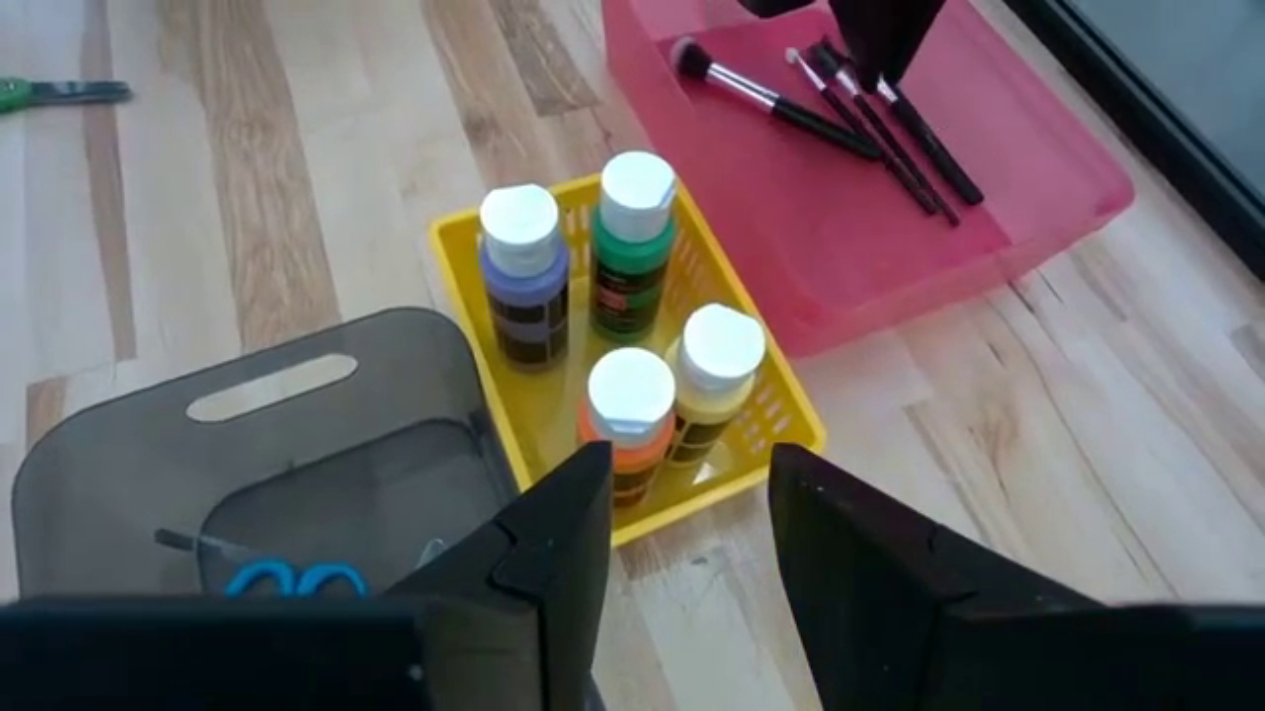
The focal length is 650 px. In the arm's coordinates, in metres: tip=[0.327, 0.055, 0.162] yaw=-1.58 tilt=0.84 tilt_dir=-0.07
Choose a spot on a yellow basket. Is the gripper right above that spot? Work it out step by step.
Yellow basket: pixel (534, 397)
Going straight down, the gripper lands at: (630, 600)
Offset right in the image ≈ -0.045 m
Offset up in the image ≈ 0.088 m
Image right, in the arm's axes = (cos(yaw), sin(yaw)) = (cos(-1.58), sin(-1.58)) = (-0.009, -1.000)
Image up, in the arm's axes = (-sin(yaw), cos(yaw)) = (1.000, -0.009)
Move = offset right × image right + offset up × image up = -0.045 × (-0.009, -1.000) + 0.088 × (1.000, -0.009) = (0.088, 0.044) m
Target = tip + move = (0.327, 0.055) + (0.088, 0.044) = (0.415, 0.099) m
Distance to move = √(0.088² + 0.044²) = 0.098 m
Lined up (within 0.02 m)? 0.098 ≥ 0.02, so no
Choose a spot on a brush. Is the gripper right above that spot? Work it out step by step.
Brush: pixel (696, 66)
Going straight down, the gripper lands at: (630, 600)
Offset right in the image ≈ 0.039 m
Offset up in the image ≈ 0.304 m
Image right, in the arm's axes = (cos(yaw), sin(yaw)) = (cos(-1.58), sin(-1.58)) = (-0.009, -1.000)
Image up, in the arm's axes = (-sin(yaw), cos(yaw)) = (1.000, -0.009)
Move = offset right × image right + offset up × image up = 0.039 × (-0.009, -1.000) + 0.304 × (1.000, -0.009) = (0.304, -0.042) m
Target = tip + move = (0.327, 0.055) + (0.304, -0.042) = (0.631, 0.013) m
Distance to move = √(0.304² + (-0.042)²) = 0.307 m
Lined up (within 0.02 m)? 0.307 ≥ 0.02, so no
